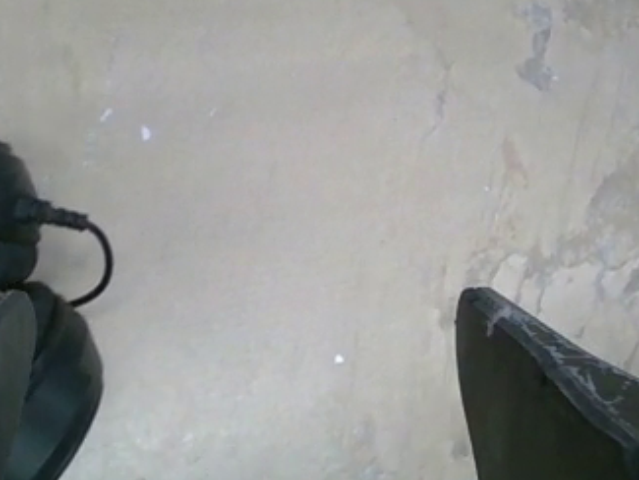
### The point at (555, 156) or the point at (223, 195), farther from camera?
The point at (555, 156).

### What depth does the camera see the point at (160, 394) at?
About 42.2 cm.

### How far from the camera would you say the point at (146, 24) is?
About 40.7 cm.

